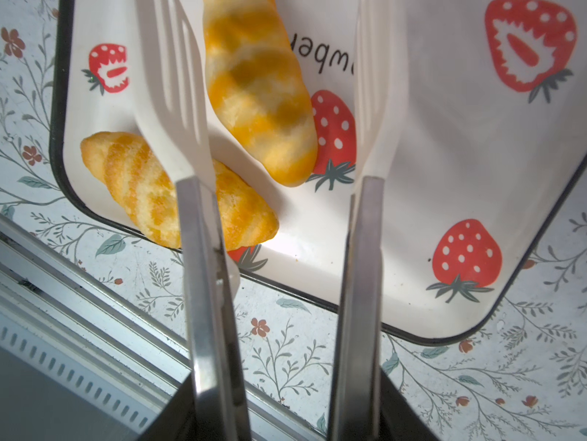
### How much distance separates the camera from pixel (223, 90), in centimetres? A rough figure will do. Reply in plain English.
Along the camera's viewing axis, pixel (223, 90) is 14 cm out.

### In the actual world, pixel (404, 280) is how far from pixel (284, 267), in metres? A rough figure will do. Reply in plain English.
The distance separating pixel (404, 280) and pixel (284, 267) is roughly 0.10 m.

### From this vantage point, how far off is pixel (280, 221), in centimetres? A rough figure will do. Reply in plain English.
The camera is separated from pixel (280, 221) by 20 cm.

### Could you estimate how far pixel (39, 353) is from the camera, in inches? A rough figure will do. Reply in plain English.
Pixel (39, 353) appears at a camera distance of 10 in.

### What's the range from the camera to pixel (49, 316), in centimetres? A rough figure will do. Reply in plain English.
Along the camera's viewing axis, pixel (49, 316) is 24 cm out.

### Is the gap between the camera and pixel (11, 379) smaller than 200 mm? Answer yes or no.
No.

